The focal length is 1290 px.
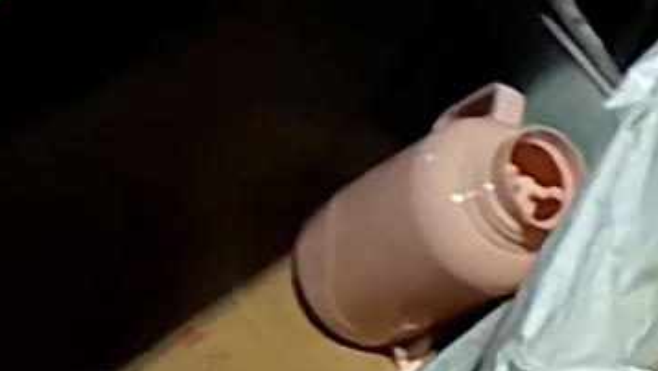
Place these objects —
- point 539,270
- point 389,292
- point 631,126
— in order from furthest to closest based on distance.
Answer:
point 389,292, point 631,126, point 539,270

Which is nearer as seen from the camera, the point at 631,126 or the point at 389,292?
the point at 631,126

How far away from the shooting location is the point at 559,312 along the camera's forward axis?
2.443 ft

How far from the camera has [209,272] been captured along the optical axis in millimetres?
1169

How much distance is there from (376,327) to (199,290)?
249 millimetres

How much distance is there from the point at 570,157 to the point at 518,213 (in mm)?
58

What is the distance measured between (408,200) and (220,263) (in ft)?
1.066

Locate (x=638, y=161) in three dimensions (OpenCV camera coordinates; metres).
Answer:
(0.208, -0.016, 0.858)

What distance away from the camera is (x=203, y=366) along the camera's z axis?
984 millimetres

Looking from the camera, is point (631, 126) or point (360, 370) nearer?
point (631, 126)

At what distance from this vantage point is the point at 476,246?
85.2 centimetres

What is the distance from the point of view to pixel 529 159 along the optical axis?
33.28 inches

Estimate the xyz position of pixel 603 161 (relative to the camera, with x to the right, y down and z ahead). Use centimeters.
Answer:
(17.2, -1.5, 80.1)

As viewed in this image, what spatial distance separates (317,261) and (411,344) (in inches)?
3.86

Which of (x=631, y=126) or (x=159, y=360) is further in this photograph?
(x=159, y=360)

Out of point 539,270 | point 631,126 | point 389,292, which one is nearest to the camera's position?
point 539,270

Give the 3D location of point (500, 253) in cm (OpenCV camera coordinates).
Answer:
(11.2, 4.5, 84.0)

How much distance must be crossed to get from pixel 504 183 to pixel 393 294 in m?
0.155

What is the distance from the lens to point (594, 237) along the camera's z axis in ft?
2.549

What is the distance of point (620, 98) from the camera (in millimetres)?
868

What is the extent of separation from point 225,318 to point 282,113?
0.183m

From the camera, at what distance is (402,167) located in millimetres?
912

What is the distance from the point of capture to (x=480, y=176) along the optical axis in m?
0.863
